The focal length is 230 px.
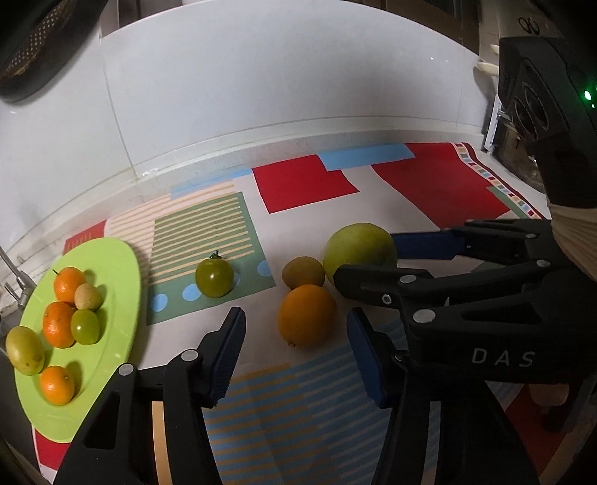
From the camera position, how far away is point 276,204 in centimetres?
23.0

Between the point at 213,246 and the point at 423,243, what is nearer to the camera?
the point at 423,243

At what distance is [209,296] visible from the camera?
0.152 m

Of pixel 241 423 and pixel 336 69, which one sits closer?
pixel 241 423

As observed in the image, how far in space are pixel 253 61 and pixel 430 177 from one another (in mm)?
267

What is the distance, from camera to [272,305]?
151 mm

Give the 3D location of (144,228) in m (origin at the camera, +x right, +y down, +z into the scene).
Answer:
(-0.168, -0.027, 0.215)

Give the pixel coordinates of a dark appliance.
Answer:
(522, 149)

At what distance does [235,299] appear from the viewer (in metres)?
0.155

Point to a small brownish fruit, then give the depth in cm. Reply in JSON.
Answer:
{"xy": [303, 272], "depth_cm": 14.3}

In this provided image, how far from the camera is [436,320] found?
52 mm

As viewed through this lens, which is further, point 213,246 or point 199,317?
point 213,246

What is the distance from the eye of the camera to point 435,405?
9.4 centimetres

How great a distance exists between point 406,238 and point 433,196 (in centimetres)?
14.2

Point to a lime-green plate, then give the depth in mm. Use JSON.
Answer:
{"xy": [111, 261], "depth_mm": 167}

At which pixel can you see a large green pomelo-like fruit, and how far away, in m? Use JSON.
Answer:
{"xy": [360, 247], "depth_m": 0.123}

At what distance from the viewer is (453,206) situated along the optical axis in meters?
0.220

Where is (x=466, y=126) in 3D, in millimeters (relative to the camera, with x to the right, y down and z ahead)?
(387, -287, 349)

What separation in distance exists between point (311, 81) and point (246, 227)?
20.4 cm

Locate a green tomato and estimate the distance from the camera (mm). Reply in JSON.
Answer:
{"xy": [214, 278], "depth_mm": 146}

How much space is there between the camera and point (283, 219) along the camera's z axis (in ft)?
0.705

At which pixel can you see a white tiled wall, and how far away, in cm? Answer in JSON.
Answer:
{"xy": [280, 93], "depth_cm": 22.8}

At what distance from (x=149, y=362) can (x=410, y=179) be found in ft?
1.077
